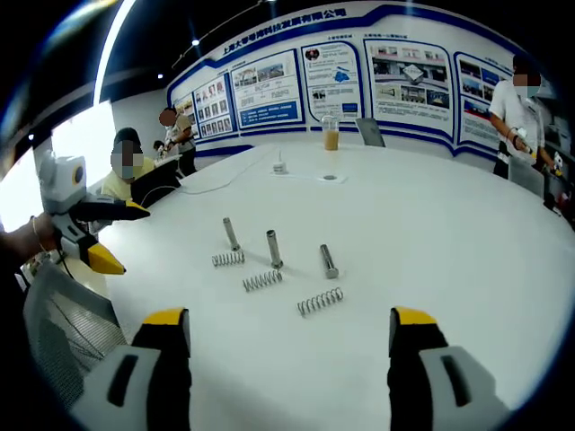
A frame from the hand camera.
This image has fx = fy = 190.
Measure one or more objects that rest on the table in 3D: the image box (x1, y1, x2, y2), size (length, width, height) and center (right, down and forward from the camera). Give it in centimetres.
1. metal bolt: [320, 244, 339, 279]; [5.2, 1.5, 1.6]; [5.5, 6.3, 24.7] cm

